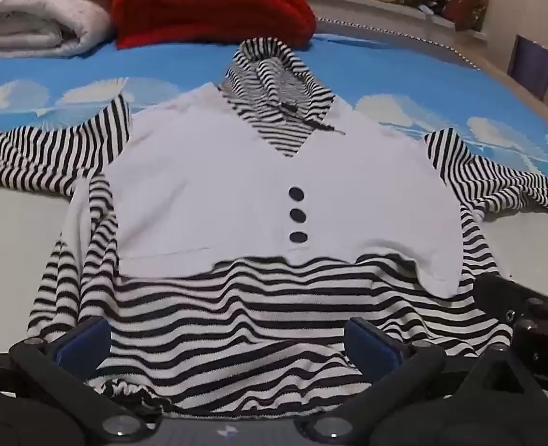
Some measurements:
Say the depth of the surface at <340, 302>. Measure in cm. Use a full sentence.
The distance from the camera to the surface at <340, 302> is 32.4 cm.
How far is the surface at <240, 17> beyond the surface at <248, 349> as seen from the camera, in cm? Use a full sentence.
Along the optical axis, the surface at <240, 17> is offset behind the surface at <248, 349> by 61.9 cm.
Which is the more faraway one, the surface at <154, 296> or the surface at <101, 138>? Use a full sentence.
In this photo, of the surface at <154, 296> and the surface at <101, 138>, the more distant one is the surface at <101, 138>.
Range to the surface at <129, 294>, in cm? Use a full sentence.
By my estimate, the surface at <129, 294> is 29.9 cm from the camera.
